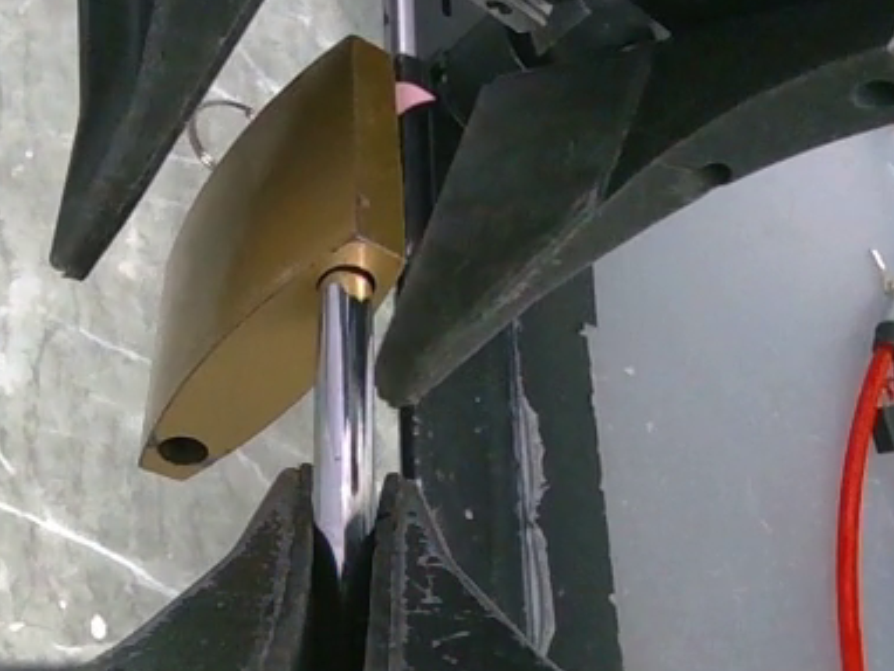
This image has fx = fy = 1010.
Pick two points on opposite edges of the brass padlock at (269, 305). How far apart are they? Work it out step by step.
Physical size ≈ 7.3 cm
Edge pixels: (212, 461), (365, 44)
Size in the image = √((365 - 212)² + (461 - 44)²) = 444 px
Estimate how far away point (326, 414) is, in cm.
12.7
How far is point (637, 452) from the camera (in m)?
0.549
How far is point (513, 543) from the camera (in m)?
0.483
